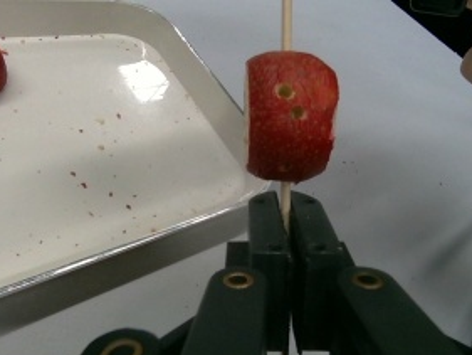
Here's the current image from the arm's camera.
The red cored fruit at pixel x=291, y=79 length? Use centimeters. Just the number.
2.5

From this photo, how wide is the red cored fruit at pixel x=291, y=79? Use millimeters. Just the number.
16

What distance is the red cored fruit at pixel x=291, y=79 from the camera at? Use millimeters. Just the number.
68

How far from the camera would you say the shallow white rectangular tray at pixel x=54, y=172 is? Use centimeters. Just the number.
14.6

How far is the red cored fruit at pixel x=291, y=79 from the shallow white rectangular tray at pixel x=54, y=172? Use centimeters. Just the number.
11.6

